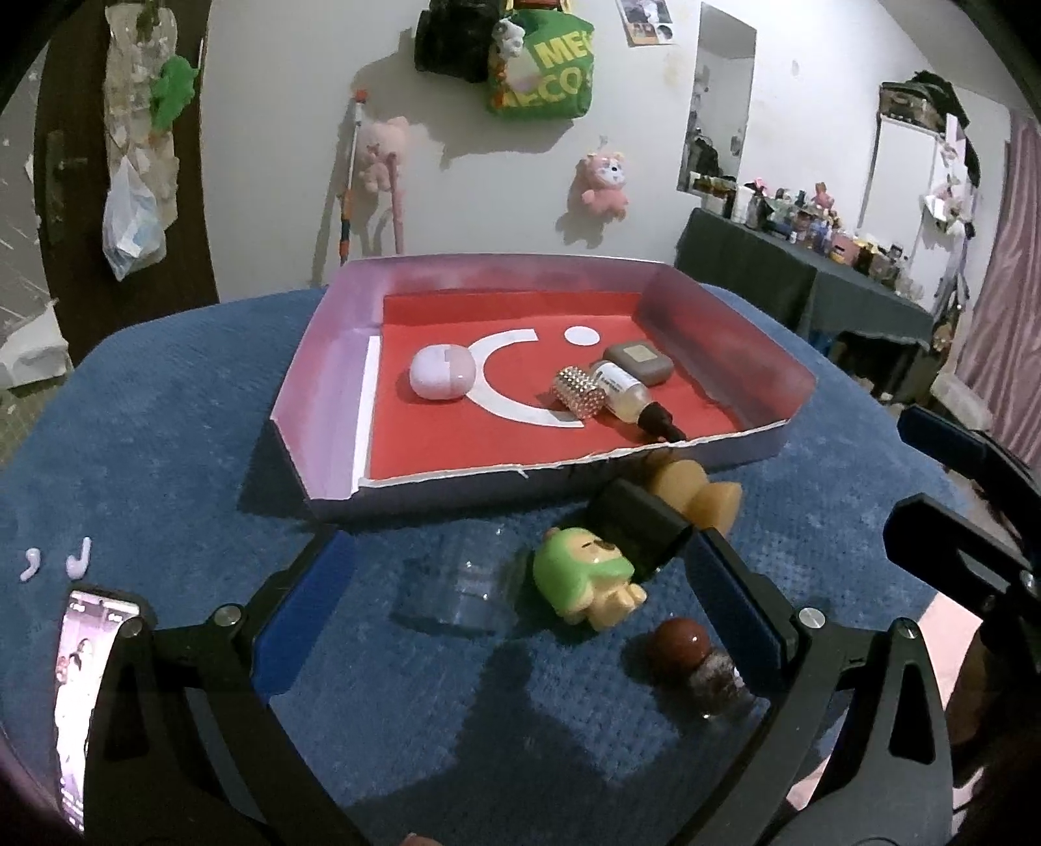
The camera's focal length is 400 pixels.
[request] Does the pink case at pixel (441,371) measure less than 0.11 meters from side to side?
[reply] Yes
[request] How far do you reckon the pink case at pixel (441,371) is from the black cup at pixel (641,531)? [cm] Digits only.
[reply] 16.3
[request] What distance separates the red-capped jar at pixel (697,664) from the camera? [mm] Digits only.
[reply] 125
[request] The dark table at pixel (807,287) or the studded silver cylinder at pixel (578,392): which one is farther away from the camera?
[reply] dark table
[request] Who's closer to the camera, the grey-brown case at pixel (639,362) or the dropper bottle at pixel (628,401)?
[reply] dropper bottle
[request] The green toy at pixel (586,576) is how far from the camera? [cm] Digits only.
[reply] 14.2
